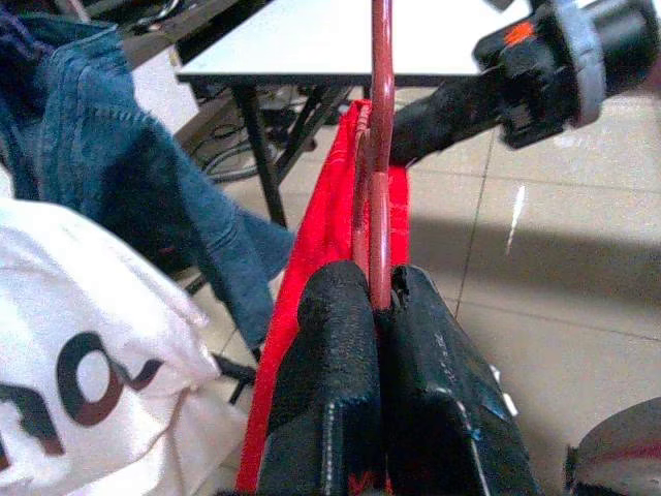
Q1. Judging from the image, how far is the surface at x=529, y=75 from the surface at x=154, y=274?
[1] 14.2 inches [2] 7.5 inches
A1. [1]

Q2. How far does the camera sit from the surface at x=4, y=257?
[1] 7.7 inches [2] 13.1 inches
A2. [2]

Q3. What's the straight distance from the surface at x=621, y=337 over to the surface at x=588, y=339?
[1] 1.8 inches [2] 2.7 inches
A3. [2]

